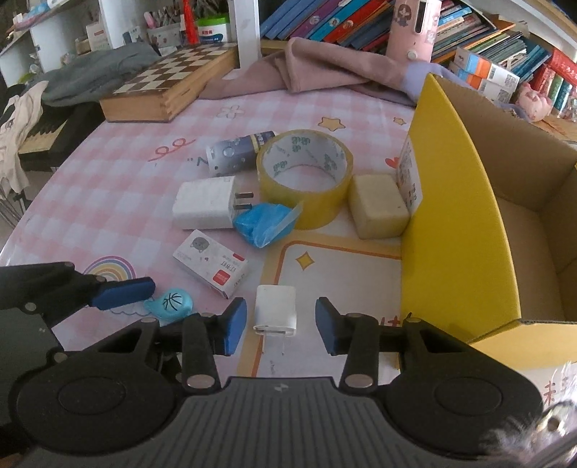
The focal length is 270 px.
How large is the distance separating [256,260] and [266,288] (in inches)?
1.72

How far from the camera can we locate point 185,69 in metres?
0.357

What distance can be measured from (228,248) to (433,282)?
14.7 centimetres

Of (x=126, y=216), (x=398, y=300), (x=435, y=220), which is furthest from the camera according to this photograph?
(x=126, y=216)

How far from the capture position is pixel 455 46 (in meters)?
0.349

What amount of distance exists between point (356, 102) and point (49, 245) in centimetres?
46.4

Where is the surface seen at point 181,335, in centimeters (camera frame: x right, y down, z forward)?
(-3.3, 3.2, 8.1)

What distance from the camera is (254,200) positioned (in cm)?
25.0

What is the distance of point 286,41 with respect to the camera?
0.460 meters

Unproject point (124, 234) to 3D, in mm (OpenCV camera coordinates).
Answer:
(-151, -5, 232)

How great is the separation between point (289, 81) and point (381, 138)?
172mm

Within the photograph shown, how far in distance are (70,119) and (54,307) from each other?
0.449 metres

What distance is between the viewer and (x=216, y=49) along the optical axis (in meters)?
0.425

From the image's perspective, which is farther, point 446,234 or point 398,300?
point 398,300

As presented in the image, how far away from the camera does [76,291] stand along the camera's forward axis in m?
0.125

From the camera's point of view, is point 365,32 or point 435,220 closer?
point 435,220

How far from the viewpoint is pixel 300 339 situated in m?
0.180

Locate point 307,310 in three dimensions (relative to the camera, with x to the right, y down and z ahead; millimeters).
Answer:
(21, 52, 192)

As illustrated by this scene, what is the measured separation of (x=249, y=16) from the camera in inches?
14.37

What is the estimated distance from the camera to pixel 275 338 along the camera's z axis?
0.593 feet

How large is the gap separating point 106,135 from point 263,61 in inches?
11.75

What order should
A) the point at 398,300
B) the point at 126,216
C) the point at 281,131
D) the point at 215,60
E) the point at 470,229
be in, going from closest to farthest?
the point at 470,229, the point at 398,300, the point at 126,216, the point at 281,131, the point at 215,60

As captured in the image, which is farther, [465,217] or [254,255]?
[254,255]
